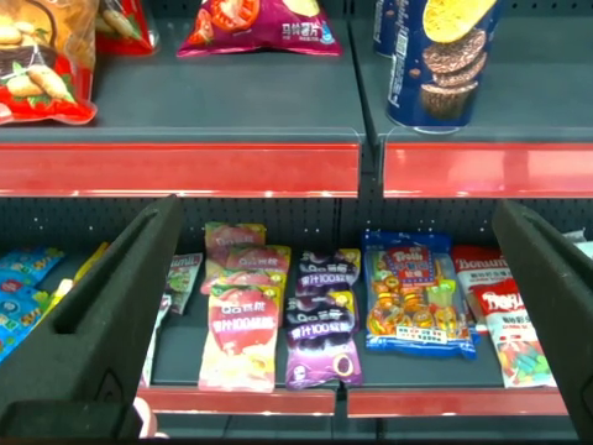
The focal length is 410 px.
Question: How much farther into the scene does pixel (468, 339) lie than pixel (429, 155)?
Answer: Roughly 29.4 cm.

Question: How much farther into the scene does pixel (215, 204) lie than pixel (172, 411)?
Answer: Roughly 16.1 cm.

Question: How much farther into the scene does pixel (279, 294) lie than pixel (290, 150)?
Answer: Roughly 34.3 cm.

Question: So how far away from us is pixel (587, 71) in this picture?
Answer: I'd estimate 38.4 cm.

Question: How much is the distance from pixel (587, 71) to pixel (290, 150)?
Answer: They're about 31.1 cm apart.

